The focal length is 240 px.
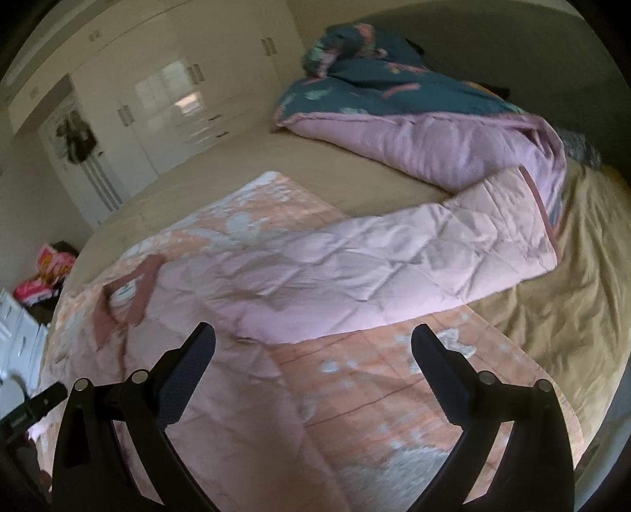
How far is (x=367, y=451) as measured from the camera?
0.150m

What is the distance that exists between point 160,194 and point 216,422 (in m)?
1.093

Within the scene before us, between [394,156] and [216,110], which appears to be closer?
[394,156]

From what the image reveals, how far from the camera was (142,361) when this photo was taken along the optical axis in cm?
25.8

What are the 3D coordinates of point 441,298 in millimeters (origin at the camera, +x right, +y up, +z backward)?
(131, -41, -223)

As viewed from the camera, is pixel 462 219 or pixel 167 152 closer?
pixel 462 219

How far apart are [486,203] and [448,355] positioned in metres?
0.293

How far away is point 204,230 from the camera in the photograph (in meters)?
0.492

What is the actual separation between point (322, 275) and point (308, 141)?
68.3cm

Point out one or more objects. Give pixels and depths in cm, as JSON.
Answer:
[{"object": "jacket", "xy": [315, 284], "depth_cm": 25.9}, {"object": "blanket", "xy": [375, 394], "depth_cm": 18.7}]

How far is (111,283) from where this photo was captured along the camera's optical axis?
426 millimetres

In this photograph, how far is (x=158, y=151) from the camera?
1.894 metres

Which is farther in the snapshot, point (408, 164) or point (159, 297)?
point (408, 164)

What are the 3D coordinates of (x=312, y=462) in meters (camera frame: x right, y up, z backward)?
(-0.001, -0.174, -0.152)

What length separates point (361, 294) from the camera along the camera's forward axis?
0.243 meters

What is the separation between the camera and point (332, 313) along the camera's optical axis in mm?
241

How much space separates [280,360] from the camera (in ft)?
0.795

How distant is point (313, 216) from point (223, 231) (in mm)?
191
